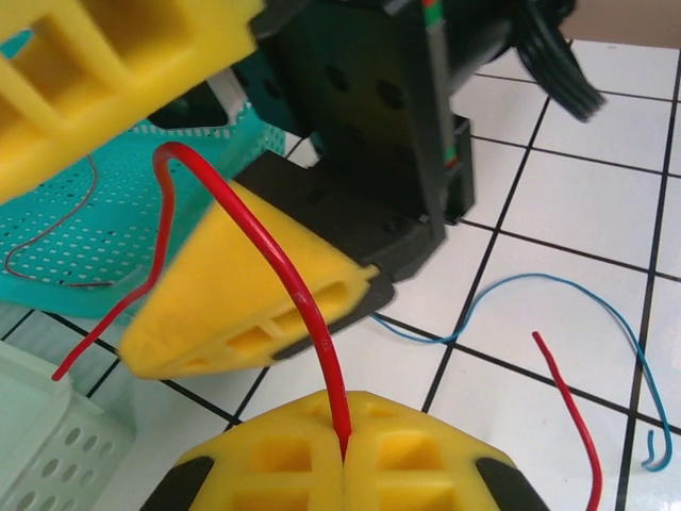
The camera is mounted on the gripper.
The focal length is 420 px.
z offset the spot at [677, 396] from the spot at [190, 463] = 162 mm
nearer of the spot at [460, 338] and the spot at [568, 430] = the spot at [568, 430]
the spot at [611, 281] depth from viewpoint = 272 mm
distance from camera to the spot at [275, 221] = 115 mm
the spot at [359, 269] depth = 102 mm
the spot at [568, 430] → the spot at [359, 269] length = 191 mm
